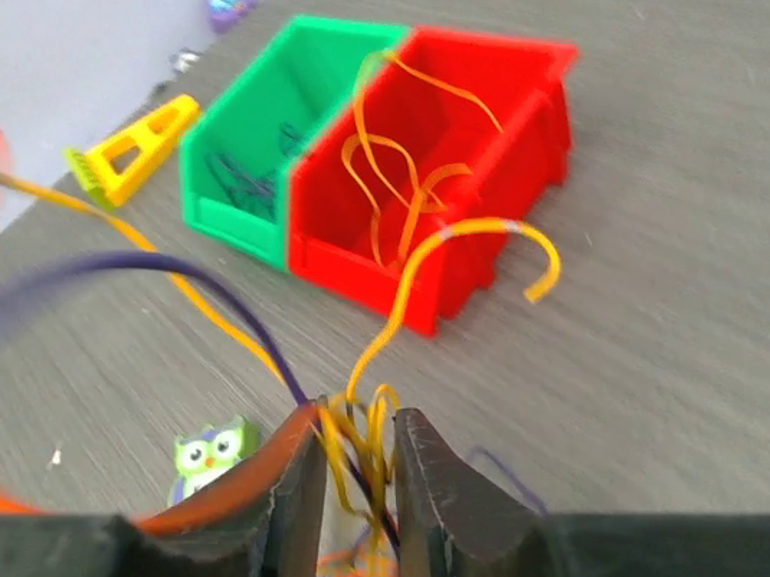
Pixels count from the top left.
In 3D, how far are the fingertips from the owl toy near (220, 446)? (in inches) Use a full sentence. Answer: The straight-line distance between the gripper tips and the owl toy near (220, 446) is 9.6 in.
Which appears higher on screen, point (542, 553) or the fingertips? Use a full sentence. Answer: The fingertips are higher in the picture.
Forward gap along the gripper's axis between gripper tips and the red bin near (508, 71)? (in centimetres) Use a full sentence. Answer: The forward offset of the red bin near (508, 71) from the gripper's fingertips along the approach axis is 29.5 cm.
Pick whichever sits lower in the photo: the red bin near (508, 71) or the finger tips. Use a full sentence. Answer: The finger tips are lower in the photo.
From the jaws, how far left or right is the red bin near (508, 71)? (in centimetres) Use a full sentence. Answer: To line the gripper up with the red bin near (508, 71), it needs to move 8.8 cm right.
